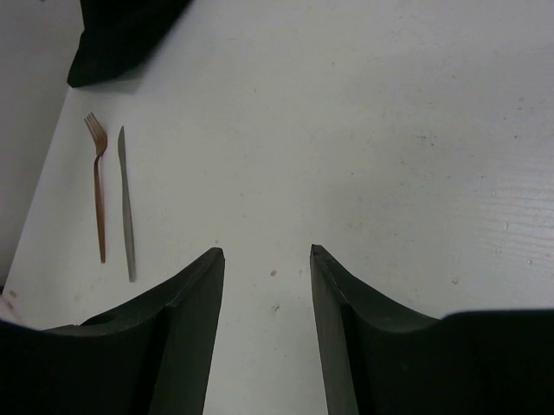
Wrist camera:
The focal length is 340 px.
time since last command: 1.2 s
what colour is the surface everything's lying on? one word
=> grey
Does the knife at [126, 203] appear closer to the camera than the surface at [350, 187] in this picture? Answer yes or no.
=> no
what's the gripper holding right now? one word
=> nothing
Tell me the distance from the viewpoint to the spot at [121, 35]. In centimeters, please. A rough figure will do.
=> roughly 45 centimetres
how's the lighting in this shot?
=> it's pretty dim, with the whole scene looking dull and grey.
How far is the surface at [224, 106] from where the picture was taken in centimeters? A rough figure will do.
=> roughly 34 centimetres
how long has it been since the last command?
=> it's been 1.2 s since the last command.
